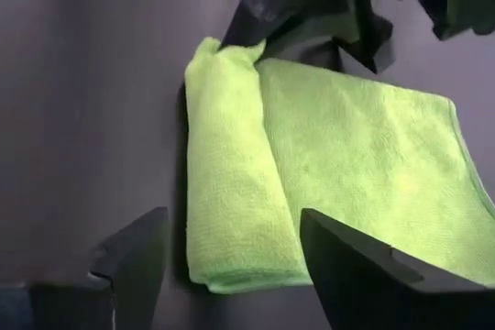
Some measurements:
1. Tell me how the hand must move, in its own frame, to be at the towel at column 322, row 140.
6.7 cm right, then 0.2 cm up, then 9.7 cm forward
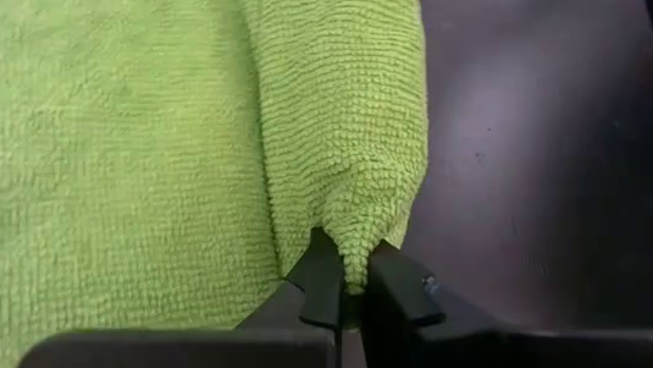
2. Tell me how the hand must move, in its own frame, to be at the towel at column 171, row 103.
5.3 cm left, then 3.7 cm up, then 2.7 cm forward
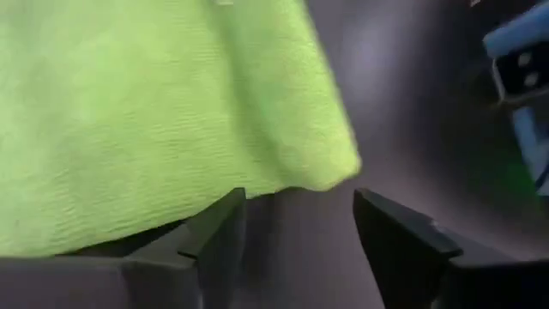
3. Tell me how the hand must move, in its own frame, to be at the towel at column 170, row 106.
5.9 cm left, then 3.4 cm up, then 2.9 cm forward
